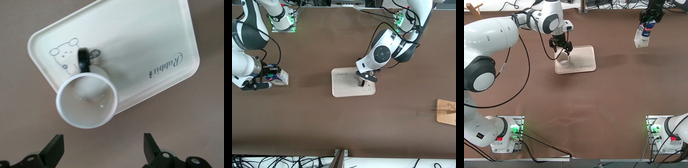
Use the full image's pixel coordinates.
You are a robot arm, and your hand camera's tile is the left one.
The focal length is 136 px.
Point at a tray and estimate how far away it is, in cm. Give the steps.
Location: (147, 45)
Opposite edges: (51, 85), (190, 14)
Size in pixels = √((190 - 51)² + (85 - 14)²) = 156 px
Physical size ≈ 31.4 cm
Depth = focal length · physical size / size in pixels = 136 · 31.4 / 156 = 27.4 cm
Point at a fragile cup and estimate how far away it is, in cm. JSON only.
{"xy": [86, 101], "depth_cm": 29.5}
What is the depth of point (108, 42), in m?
0.265
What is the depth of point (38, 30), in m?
0.242
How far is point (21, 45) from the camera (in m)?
0.245
